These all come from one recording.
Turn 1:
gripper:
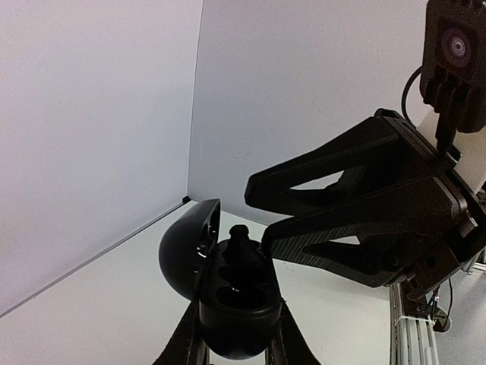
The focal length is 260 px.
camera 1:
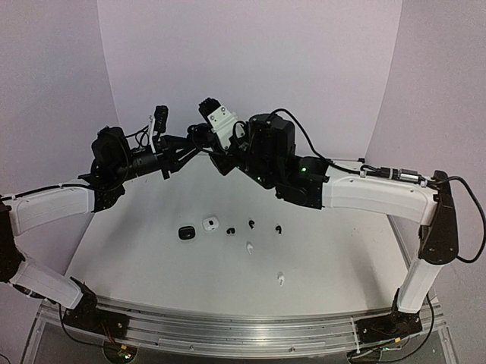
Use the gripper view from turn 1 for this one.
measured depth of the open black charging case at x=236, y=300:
7.5 cm.
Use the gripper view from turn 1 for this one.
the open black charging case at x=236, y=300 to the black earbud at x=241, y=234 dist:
3.0 cm.
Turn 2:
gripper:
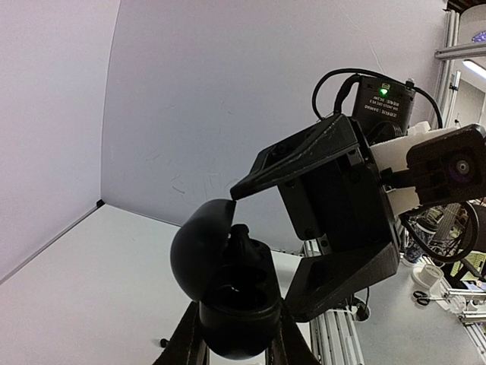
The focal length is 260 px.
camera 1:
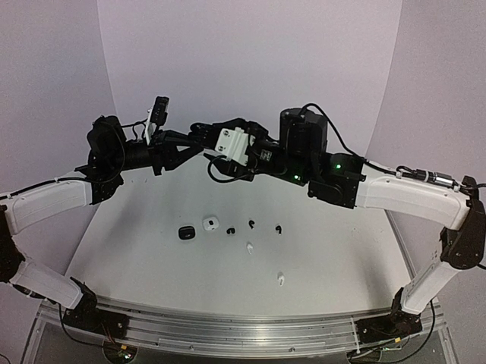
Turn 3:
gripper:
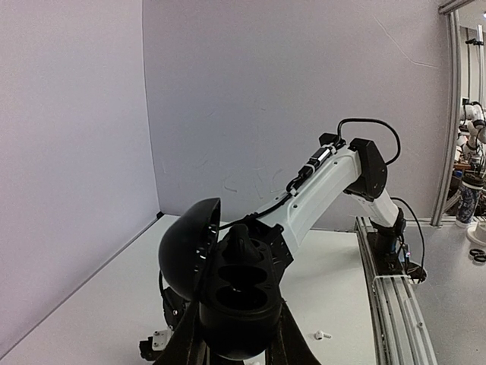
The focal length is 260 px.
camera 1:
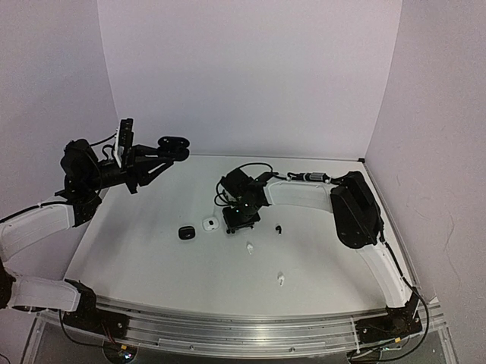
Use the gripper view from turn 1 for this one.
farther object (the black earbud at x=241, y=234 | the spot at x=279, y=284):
The spot at x=279, y=284.
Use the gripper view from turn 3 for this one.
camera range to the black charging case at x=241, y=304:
7.3 cm.
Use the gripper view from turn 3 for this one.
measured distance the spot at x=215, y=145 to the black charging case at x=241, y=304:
81.4 cm.
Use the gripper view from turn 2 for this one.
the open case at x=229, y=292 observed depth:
8.1 cm.
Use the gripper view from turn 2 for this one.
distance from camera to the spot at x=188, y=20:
65.4 cm.
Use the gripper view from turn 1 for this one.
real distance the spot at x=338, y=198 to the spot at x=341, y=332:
45.4 cm.
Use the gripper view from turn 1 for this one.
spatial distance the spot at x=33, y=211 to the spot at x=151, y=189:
39.5 cm.
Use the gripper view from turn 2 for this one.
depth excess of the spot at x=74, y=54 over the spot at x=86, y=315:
12.6 cm.
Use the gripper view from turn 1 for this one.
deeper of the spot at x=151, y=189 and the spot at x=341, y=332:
The spot at x=151, y=189.
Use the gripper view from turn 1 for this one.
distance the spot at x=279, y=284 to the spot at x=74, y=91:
62.8 cm.
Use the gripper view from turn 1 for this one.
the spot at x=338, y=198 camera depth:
14.3 cm.
